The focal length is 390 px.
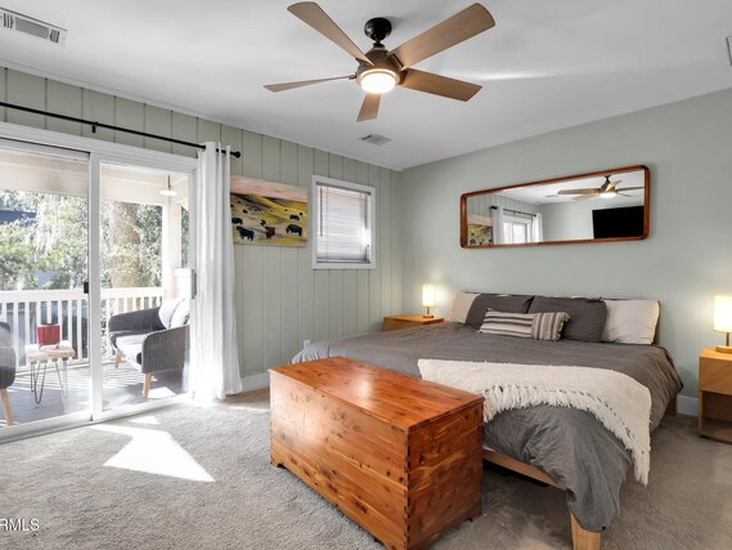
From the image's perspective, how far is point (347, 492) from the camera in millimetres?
1770

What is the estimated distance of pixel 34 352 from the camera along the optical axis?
2.73m

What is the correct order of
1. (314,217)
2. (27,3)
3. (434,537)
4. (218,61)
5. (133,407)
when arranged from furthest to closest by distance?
1. (314,217)
2. (133,407)
3. (218,61)
4. (27,3)
5. (434,537)

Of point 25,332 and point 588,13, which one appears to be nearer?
point 588,13

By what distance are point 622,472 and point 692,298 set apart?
2.25 metres

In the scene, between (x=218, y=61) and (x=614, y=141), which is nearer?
(x=218, y=61)

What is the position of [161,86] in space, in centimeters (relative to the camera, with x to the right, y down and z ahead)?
(-154, -141, 285)

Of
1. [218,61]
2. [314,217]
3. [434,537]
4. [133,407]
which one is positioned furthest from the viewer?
[314,217]

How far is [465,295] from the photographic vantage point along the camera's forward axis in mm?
4297

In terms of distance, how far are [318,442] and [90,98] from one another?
293cm

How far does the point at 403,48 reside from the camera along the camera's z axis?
6.45ft

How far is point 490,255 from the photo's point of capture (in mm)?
4390

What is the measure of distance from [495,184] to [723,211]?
187cm

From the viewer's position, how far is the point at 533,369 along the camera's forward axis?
2.23 metres

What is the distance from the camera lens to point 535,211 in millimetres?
4038

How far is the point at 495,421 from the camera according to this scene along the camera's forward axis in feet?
6.14

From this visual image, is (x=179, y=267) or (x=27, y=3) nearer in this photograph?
(x=27, y=3)

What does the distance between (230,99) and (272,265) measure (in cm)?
156

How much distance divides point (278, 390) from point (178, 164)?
220 cm

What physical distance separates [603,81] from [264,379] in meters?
3.78

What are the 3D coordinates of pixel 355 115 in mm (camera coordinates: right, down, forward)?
(-99, -1405, 3429)

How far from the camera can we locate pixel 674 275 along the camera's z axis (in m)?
3.28

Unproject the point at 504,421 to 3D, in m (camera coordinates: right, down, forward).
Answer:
(0.64, 0.68, 1.85)
